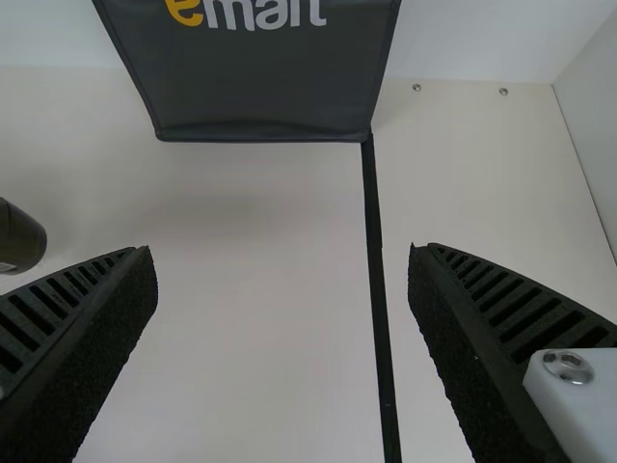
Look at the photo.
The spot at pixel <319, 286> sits 447 mm from the camera.
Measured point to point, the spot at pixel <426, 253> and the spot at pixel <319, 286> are 344 mm apart.
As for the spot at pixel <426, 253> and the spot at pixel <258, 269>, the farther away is the spot at pixel <258, 269>.
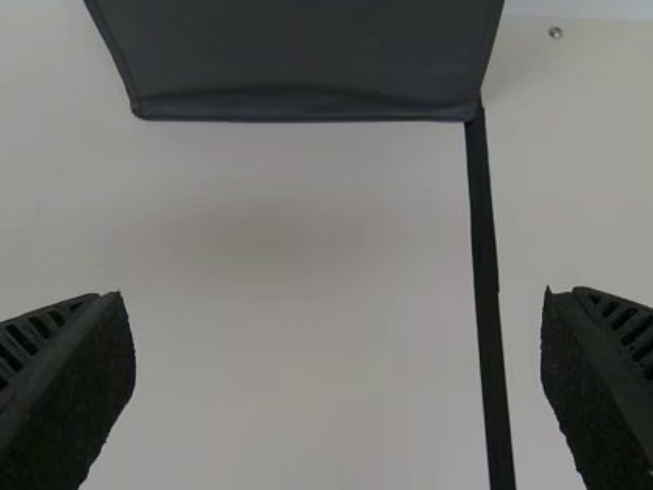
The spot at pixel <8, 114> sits 552 mm from the camera.
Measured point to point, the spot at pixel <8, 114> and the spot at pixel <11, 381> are 532 mm apart.
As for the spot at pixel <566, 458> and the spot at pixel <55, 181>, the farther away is the spot at pixel <55, 181>.
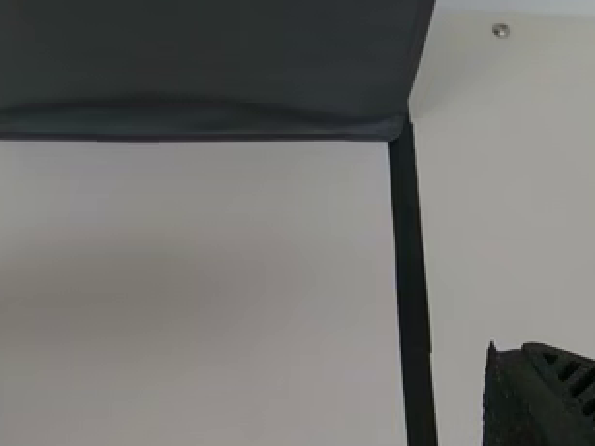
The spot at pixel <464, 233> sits 517 mm from the camera.
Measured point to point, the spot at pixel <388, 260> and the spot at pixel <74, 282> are 202 mm apart.
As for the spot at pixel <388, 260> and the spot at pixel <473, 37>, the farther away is the spot at pixel <473, 37>.
